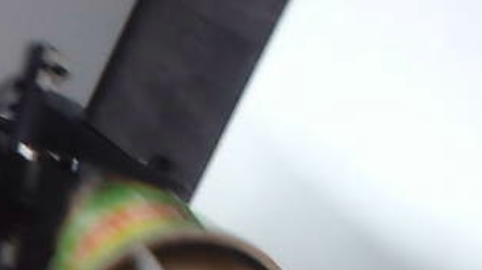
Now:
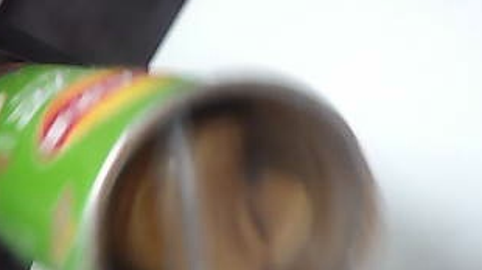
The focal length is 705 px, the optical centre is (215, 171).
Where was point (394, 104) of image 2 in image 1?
[450, 137]
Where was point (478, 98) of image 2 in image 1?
out of view
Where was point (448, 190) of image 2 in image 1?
out of view
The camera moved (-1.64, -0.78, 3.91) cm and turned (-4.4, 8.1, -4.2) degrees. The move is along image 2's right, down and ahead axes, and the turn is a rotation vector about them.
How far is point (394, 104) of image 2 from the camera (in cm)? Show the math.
Same point in image 1: (450, 137)
Lens distortion: small
Corrected for the turn = (450, 137) rotated by (4.4, -8.1, 4.2) degrees = (348, 98)
Disparity in x = 348 - 394 = -46 px
Pixels from centre = 348 - 215 = 133 px
Depth = (focal length × move right - pixels from centre × move ahead) / disparity = (705 × (-1.64) - 133 × 3.91) / (-46) = (-1156.2 - 520.03) / (-46) = -1676.23 / (-46) = 36.4 cm
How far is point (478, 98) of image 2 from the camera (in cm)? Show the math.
Same point in image 1: out of view, so can't triangulate
Estimated depth ≈ 32.8 cm
